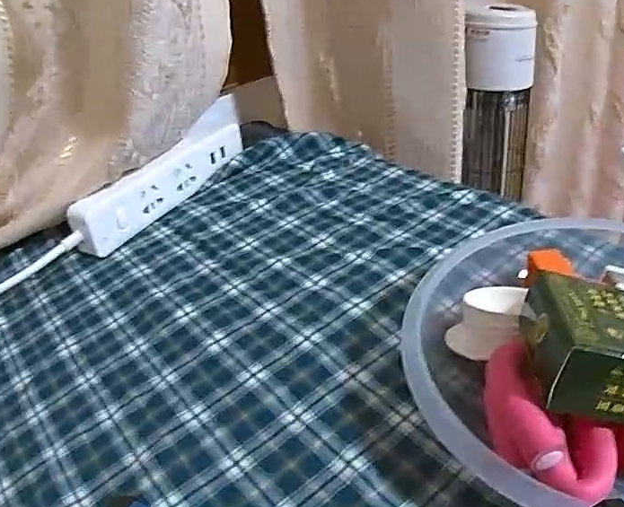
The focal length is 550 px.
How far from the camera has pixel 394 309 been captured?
0.326 metres

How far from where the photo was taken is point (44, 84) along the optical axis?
458mm

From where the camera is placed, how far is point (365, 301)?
333mm

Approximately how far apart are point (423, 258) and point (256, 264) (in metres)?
0.115

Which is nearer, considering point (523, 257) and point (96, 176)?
point (523, 257)

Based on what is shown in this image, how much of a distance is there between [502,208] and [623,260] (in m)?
0.105

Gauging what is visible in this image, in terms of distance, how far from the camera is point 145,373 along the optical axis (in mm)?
309

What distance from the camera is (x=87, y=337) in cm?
34.5

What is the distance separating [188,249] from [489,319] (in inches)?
9.72

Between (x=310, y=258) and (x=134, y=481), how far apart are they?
0.195 meters

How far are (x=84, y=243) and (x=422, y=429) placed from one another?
1.025 feet

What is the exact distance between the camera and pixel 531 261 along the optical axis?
29.9 cm

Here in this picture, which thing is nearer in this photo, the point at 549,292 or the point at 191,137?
the point at 549,292

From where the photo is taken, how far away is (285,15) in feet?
1.875

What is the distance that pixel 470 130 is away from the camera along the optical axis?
0.665 metres

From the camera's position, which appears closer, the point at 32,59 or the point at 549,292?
the point at 549,292

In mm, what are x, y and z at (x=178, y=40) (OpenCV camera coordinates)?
(-106, -169, 404)

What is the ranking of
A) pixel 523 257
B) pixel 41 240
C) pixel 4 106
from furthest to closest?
1. pixel 41 240
2. pixel 4 106
3. pixel 523 257

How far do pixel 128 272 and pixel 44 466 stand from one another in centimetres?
17.7

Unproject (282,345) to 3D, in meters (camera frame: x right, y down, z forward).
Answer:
(-0.017, 0.052, 0.310)

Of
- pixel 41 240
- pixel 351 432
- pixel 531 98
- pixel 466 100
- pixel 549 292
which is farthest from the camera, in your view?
pixel 531 98

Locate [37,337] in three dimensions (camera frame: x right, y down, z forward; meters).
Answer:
(-0.195, 0.052, 0.354)

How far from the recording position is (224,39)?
46.4 centimetres
